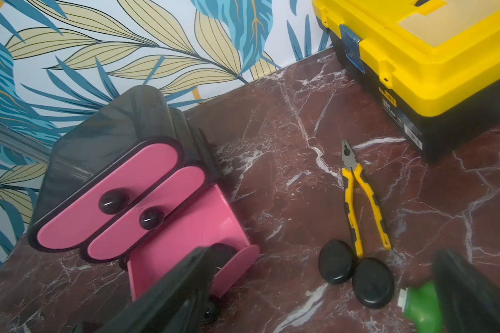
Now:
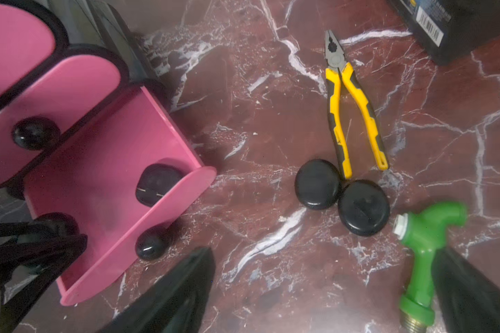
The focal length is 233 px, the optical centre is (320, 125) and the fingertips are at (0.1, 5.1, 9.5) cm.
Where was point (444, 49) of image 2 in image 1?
[427, 152]
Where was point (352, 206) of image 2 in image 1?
[363, 281]
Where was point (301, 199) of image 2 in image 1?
[323, 274]
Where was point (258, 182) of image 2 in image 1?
[290, 260]
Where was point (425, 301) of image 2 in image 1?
out of view
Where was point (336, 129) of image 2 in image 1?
[349, 215]
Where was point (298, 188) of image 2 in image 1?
[321, 265]
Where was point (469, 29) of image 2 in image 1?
[437, 140]
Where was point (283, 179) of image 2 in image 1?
[310, 258]
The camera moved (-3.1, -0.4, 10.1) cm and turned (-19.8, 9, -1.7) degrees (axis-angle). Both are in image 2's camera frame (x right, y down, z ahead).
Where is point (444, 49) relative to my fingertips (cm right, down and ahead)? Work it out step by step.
Match in image 1: (427, 152)
Lens distortion: small
With the camera's turn undone = (427, 152) rotated by (19.8, -9, 1.7) degrees = (387, 74)
Disparity in x = 387 - 444 = -57 px
Pixels from centre = 387 - 320 = 67 px
Depth = (focal length * move right - pixels from centre * move ahead) / disparity = (233 * (-3.1) - 67 * 10.1) / (-57) = (-722.3 - 676.7) / (-57) = -1399 / (-57) = 24.5 cm
Right of the camera ≈ 13.0 cm
Down from the camera ≈ -7.5 cm
Offset = (right, down, depth) - fingertips = (13.0, -7.5, 24.5) - (0.1, 5.1, 9.5) = (12.9, -12.6, 15.0) cm
If I closed now, would that point be between the fingertips? no
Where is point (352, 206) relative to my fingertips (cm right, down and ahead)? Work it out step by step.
Match in image 1: (363, 281)
Lens distortion: small
With the camera's turn undone = (363, 281) rotated by (19.8, -9, 1.7) degrees = (319, 182)
Disparity in x = 319 - 352 = -33 px
Pixels from centre = 319 - 320 = -1 px
Depth = (focal length * move right - pixels from centre * move ahead) / disparity = (233 * (-3.1) - (-1) * 10.1) / (-33) = (-722.3 - (-10.1)) / (-33) = -712.2 / (-33) = 21.6 cm
Right of the camera ≈ 2.9 cm
Down from the camera ≈ 7.0 cm
Offset = (right, down, depth) - fingertips = (2.9, 7.0, 21.6) - (0.1, 5.1, 9.5) = (2.8, 1.9, 12.1) cm
If I closed now, would that point be between the fingertips? no
